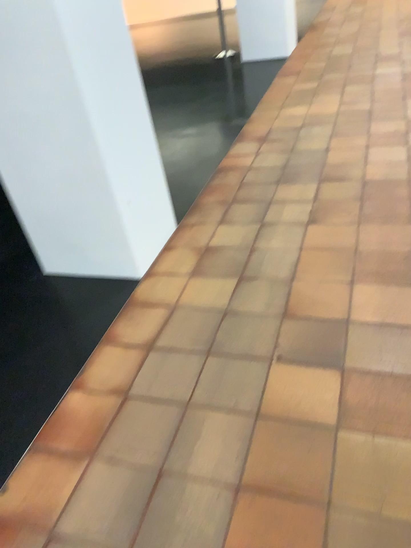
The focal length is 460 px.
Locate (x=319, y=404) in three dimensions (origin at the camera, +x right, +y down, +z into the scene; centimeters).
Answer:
(38, 45, 151)

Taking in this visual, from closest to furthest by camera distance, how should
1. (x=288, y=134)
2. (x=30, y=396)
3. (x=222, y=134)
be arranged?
(x=30, y=396) < (x=288, y=134) < (x=222, y=134)

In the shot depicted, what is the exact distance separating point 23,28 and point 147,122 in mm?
733

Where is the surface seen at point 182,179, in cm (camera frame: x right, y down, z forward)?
(-16, -62, 321)

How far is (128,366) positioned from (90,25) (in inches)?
53.7

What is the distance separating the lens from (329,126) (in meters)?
3.59

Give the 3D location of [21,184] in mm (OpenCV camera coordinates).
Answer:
(-865, -397, 2158)

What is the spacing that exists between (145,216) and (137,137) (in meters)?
0.39

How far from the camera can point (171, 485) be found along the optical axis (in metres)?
1.37

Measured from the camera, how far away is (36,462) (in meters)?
1.53

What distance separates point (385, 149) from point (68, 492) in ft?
9.05

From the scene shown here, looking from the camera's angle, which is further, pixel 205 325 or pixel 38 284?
pixel 38 284

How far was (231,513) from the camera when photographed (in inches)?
50.0

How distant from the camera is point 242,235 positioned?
2461mm

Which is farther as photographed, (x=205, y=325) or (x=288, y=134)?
(x=288, y=134)

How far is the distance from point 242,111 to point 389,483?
12.1 feet

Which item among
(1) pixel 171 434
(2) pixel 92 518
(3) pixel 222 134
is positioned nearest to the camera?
(2) pixel 92 518

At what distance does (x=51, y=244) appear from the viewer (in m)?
2.36

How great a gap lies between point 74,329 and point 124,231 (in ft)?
1.65

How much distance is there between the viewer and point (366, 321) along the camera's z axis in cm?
178

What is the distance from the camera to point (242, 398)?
1.59m

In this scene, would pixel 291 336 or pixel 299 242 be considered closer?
pixel 291 336

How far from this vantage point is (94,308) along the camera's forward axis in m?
2.17
